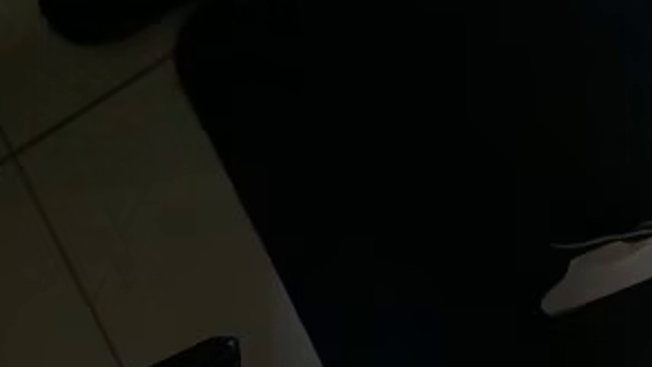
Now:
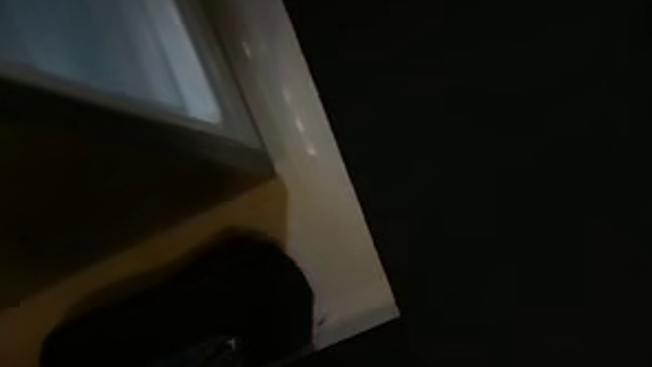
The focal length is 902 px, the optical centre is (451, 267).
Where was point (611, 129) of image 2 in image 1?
out of view
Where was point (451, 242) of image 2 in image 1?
out of view
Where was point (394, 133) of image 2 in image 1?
out of view
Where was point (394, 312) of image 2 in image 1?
out of view
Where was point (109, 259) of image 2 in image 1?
out of view
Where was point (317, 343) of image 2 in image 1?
out of view
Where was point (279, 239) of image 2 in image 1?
out of view
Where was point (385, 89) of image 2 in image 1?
out of view
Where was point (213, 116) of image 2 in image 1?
out of view
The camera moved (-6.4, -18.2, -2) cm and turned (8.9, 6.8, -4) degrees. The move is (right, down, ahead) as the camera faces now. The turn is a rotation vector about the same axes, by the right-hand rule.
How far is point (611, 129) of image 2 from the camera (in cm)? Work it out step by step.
Same point in image 1: out of view, so can't triangulate
Estimated depth ≈ 60.0 cm
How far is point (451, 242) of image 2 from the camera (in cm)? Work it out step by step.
Same point in image 1: out of view, so can't triangulate
Estimated depth ≈ 62.2 cm
